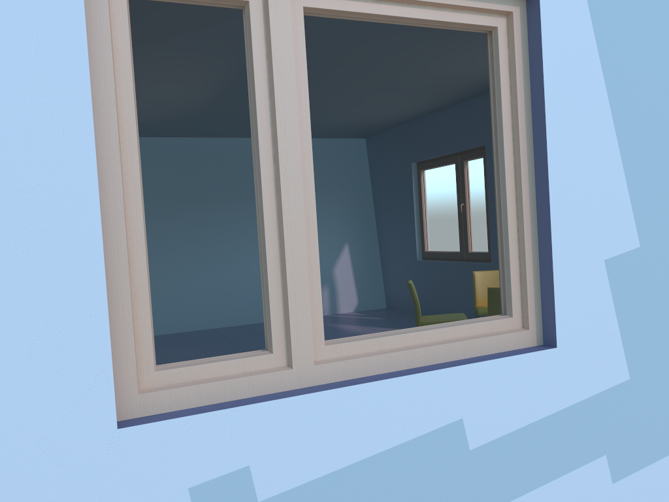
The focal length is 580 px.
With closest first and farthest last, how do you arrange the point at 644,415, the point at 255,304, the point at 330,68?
the point at 644,415 → the point at 330,68 → the point at 255,304

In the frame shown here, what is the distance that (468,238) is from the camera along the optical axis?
6.61 metres

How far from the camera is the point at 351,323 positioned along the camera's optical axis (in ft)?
23.8

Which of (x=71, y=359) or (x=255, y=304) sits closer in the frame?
(x=71, y=359)

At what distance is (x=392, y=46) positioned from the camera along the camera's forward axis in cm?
426

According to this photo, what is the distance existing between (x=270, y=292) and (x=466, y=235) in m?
5.20

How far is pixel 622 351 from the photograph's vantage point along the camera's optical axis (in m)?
2.20

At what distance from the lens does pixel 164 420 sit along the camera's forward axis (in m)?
1.52

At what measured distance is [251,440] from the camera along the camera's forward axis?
5.30ft

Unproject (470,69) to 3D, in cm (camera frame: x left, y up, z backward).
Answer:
(-118, 158, -506)

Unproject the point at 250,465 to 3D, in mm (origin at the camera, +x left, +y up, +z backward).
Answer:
(234, -596, -1613)

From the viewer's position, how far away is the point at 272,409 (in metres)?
1.64

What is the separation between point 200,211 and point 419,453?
20.1 ft

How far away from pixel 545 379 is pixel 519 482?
1.20 ft

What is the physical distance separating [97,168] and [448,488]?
144 cm

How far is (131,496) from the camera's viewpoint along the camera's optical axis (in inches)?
58.5

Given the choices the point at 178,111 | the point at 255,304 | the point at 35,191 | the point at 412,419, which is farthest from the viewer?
the point at 255,304

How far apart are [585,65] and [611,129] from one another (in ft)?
0.86

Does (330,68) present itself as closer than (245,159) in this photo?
Yes

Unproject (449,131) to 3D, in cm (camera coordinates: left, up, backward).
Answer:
(-133, 139, -670)

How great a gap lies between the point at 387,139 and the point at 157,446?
692 centimetres

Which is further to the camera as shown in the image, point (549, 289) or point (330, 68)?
point (330, 68)

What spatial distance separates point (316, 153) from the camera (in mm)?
8262
